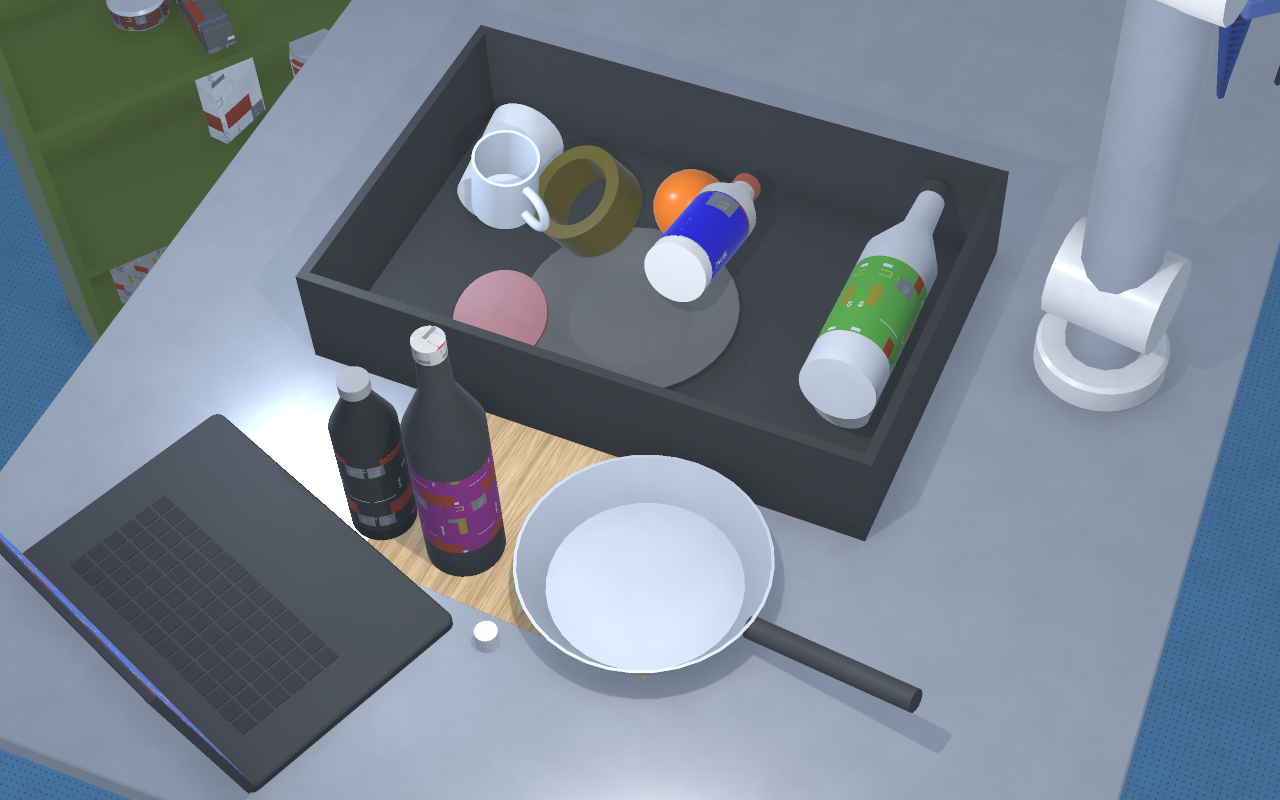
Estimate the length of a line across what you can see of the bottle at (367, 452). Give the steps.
Physical size ≈ 6.2 cm
Edges: (336, 461), (403, 444)
Size in pixels = sqrt((403 - 336)^2 + (461 - 444)^2) = 69 px
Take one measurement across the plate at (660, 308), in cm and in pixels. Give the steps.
Physical size ≈ 22.0 cm
Edges: (538, 268), (733, 332)
Size in pixels = sqrt((733 - 538)^2 + (332 - 268)^2) = 205 px
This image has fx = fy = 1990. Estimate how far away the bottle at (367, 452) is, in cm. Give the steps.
Depth = focal length * physical size / size in pixels = 1990 * 6.2 / 69 = 178.8 cm
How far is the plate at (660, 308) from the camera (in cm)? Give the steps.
Depth = focal length * physical size / size in pixels = 1990 * 22.0 / 205 = 213.6 cm
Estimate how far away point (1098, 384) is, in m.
1.938
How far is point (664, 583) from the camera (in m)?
1.850
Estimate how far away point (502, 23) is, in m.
2.355
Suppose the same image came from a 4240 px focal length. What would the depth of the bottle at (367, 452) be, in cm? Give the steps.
Depth = focal length * physical size / size in pixels = 4240 * 6.2 / 69 = 381.0 cm
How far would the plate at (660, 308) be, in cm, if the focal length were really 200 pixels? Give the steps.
Depth = focal length * physical size / size in pixels = 200 * 22.0 / 205 = 21.5 cm
